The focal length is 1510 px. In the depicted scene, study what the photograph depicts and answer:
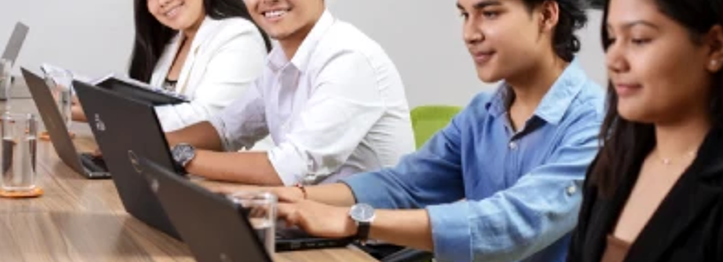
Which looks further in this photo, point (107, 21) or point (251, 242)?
point (107, 21)

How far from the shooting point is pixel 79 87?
2789mm

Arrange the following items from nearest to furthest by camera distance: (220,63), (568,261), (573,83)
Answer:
(568,261) < (573,83) < (220,63)

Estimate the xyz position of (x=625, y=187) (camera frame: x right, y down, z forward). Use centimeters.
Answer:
(33, 7, 194)

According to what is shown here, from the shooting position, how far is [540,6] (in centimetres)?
257

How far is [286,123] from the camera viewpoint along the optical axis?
3.44 meters

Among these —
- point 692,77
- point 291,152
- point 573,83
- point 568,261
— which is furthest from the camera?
point 291,152

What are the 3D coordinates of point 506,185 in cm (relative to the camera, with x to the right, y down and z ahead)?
(25, 10, 266)

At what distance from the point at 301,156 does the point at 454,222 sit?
80 cm

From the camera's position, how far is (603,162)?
6.53 feet

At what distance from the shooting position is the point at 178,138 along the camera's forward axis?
145 inches

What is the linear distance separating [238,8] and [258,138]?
68 cm

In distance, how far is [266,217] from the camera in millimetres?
1995

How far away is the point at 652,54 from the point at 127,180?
1.25 m

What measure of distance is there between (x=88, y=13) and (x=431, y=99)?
1.40 meters

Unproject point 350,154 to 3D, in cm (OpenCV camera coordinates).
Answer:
(-2, 5, 329)

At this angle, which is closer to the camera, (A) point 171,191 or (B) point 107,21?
(A) point 171,191

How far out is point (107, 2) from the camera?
5.50 m

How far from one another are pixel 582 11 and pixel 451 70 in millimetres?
3371

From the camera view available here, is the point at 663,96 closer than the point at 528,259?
Yes

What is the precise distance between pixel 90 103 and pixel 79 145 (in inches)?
36.6

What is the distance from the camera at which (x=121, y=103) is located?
8.43 feet

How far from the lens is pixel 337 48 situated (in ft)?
10.7
